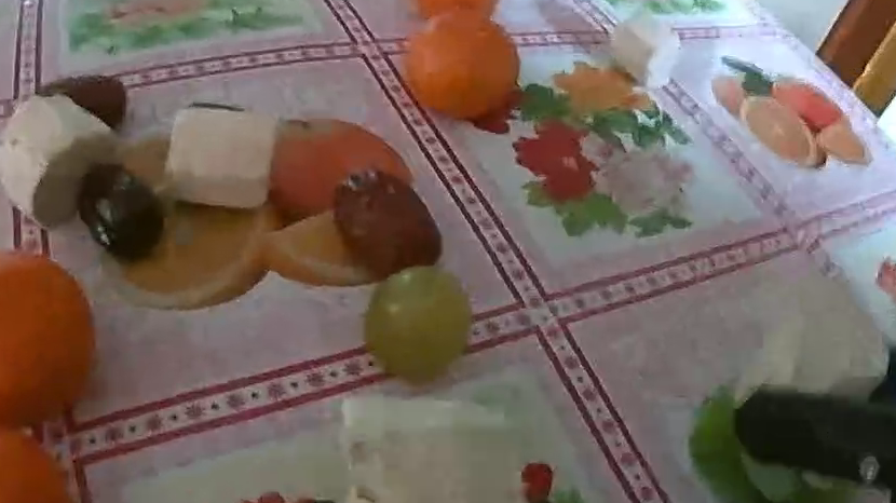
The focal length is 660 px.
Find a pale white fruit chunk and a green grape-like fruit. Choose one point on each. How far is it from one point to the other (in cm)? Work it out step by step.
Pale white fruit chunk: pixel (48, 144), depth ≈ 13.4 cm
Green grape-like fruit: pixel (420, 314), depth ≈ 13.9 cm
Gap in the image plane ≈ 9.8 cm
Depth gap = 13.9 - 13.4 = 0.5 cm
Straight-line distance = √(gap in the image plane² + depth gap²) = √(9.8² + 0.5²) = 9.8 cm
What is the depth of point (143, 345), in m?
0.14
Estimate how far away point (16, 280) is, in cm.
11.0
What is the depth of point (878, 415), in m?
0.11
